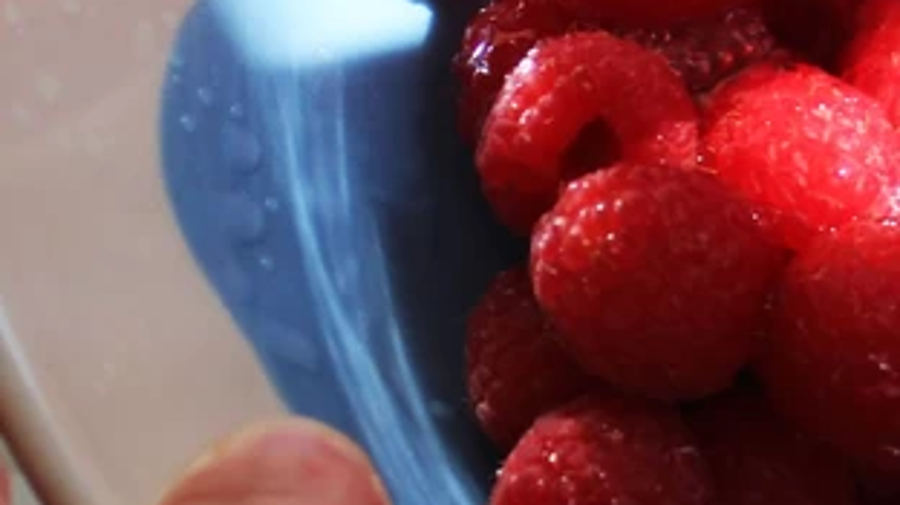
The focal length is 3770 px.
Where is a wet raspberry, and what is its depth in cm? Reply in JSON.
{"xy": [653, 278], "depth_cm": 35.2}
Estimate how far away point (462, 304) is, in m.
0.377
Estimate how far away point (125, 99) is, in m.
0.337
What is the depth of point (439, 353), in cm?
37.1
